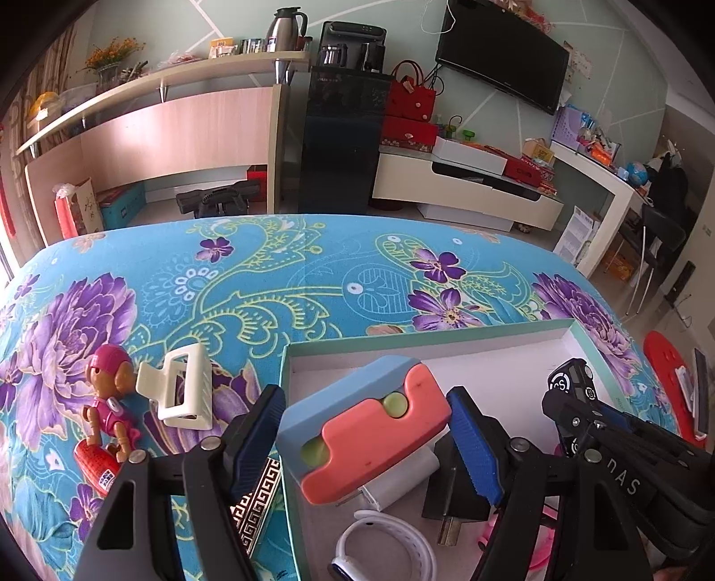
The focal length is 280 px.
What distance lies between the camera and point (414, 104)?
104.9 cm

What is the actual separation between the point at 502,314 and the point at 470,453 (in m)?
0.219

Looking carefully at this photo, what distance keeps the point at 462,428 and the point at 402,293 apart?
0.589 ft

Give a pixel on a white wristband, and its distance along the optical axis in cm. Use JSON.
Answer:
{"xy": [384, 550], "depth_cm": 10.9}

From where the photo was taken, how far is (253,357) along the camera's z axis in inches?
7.48

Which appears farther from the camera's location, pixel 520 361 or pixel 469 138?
pixel 469 138

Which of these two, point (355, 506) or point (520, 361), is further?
point (520, 361)

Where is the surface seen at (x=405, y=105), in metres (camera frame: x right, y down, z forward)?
(0.211, -1.034, 1.053)

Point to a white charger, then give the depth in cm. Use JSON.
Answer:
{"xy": [402, 478], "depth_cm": 12.1}

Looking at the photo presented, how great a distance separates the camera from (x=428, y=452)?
0.131m

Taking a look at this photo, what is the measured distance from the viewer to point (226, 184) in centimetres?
125.6

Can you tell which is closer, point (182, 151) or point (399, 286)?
point (399, 286)

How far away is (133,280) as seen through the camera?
21.4 cm

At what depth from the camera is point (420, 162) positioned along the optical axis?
3.607ft

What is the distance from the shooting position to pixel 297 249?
0.276 m

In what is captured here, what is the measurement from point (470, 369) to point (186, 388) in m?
0.205

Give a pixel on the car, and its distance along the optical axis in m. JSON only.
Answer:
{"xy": [572, 385], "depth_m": 0.136}

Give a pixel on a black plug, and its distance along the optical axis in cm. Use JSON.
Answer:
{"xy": [452, 492], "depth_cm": 10.7}

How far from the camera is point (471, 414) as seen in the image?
8.8 cm

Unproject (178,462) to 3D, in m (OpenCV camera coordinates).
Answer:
(-0.057, 0.046, 0.062)

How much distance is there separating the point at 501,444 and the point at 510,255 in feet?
1.139
